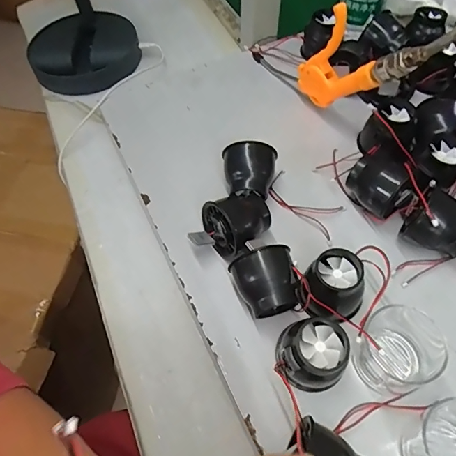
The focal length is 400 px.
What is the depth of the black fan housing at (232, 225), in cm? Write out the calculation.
Edge pixels: (204, 231), (266, 204)
Physical size ≈ 6.7 cm
Size in pixels = √((266 − 204)² + (231 − 204)²) = 68 px
Distance = focal length × physical size ÷ size in pixels = 400 × 6.7 ÷ 68 = 39.4 cm
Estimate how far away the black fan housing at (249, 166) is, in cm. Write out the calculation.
Edge pixels: (263, 142), (263, 199)
Physical size ≈ 6.0 cm
Size in pixels = 199 − 142 = 57 px
Distance = focal length × physical size ÷ size in pixels = 400 × 6.0 ÷ 57 = 42.1 cm
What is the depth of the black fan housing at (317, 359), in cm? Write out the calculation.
Edge pixels: (275, 352), (350, 352)
Physical size ≈ 6.0 cm
Size in pixels = 350 − 275 = 75 px
Distance = focal length × physical size ÷ size in pixels = 400 × 6.0 ÷ 75 = 32.0 cm
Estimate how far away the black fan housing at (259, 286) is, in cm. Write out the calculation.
Edge pixels: (255, 248), (275, 315)
Physical size ≈ 6.2 cm
Size in pixels = √((275 − 255)² + (315 − 248)²) = 70 px
Distance = focal length × physical size ÷ size in pixels = 400 × 6.2 ÷ 70 = 35.4 cm
